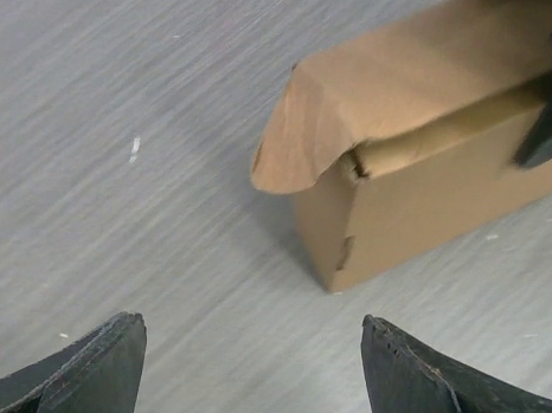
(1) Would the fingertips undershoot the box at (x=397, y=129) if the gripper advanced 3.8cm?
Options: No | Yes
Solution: Yes
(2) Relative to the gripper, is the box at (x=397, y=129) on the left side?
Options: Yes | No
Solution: No
